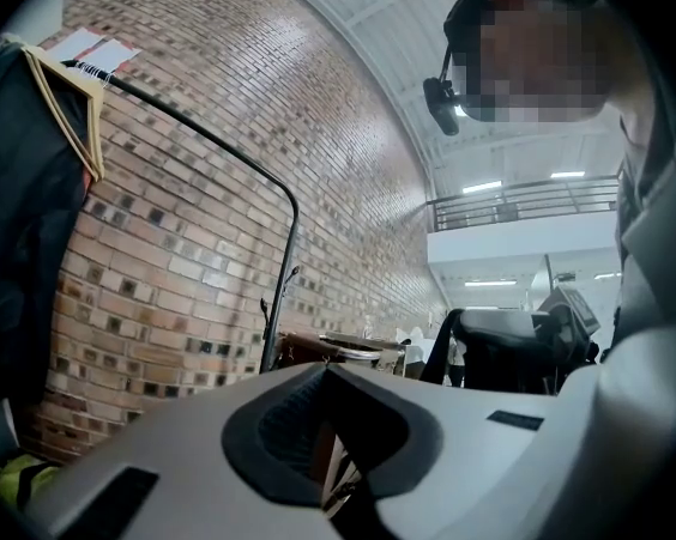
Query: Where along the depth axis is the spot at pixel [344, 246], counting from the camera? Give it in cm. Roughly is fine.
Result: 125 centimetres
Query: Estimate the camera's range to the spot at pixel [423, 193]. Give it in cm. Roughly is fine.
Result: 399 centimetres
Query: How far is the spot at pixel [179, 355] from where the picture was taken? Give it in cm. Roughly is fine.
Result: 46 centimetres
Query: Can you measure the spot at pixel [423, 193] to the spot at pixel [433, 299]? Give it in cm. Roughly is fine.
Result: 253 centimetres
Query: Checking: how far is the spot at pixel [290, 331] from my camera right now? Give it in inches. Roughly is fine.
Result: 33 inches
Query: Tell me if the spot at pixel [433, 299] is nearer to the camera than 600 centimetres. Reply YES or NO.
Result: YES
